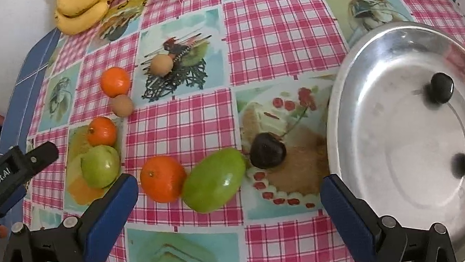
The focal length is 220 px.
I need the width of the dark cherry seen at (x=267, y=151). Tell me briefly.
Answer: 2.8 centimetres wide.
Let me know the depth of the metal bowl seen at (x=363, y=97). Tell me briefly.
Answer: Somewhere near 16.3 centimetres.
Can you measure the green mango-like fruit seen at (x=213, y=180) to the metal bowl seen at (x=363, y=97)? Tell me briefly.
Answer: Looks like 14.4 centimetres.
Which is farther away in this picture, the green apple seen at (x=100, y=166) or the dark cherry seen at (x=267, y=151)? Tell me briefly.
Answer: It would be the green apple.
